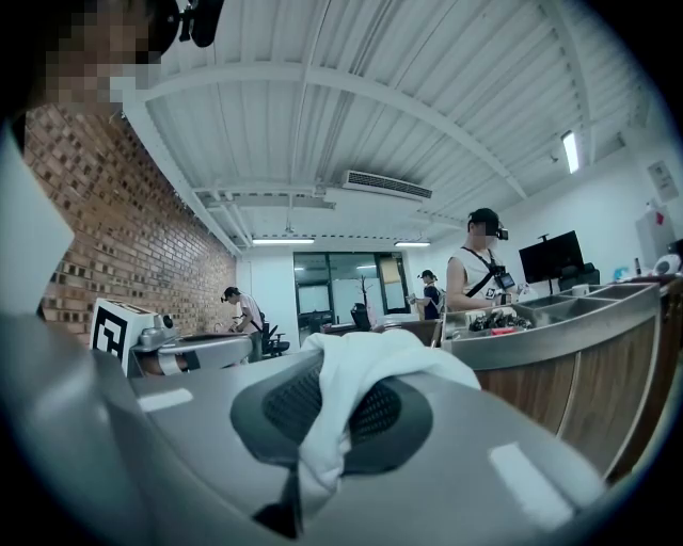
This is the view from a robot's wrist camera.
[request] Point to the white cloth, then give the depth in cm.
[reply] (363, 379), 8.0cm
